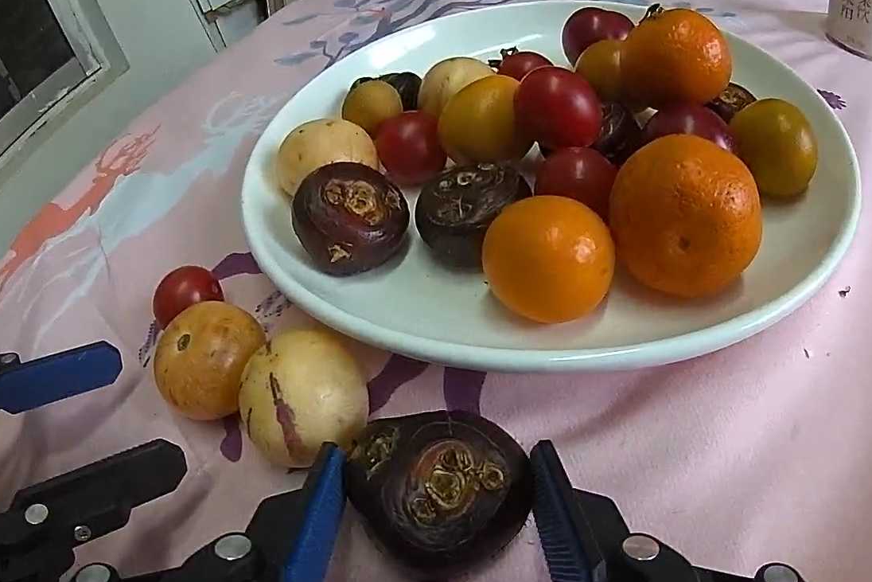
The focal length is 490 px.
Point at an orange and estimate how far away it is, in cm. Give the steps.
Pixel: (548, 260)
Endpoints: (482, 259), (614, 259)
Size in the image = 614 - 482 = 132 px
Real size ≈ 3.7 cm
Depth = focal length * real size / size in the image = 490 * 3.7 / 132 = 13.7 cm
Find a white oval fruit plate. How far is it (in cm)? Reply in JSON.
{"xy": [416, 307], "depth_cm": 15.8}
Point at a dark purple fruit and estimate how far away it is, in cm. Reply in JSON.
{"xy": [442, 483], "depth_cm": 10.9}
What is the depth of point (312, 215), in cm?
15.5
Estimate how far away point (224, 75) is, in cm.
38.5
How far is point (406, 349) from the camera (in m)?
0.118
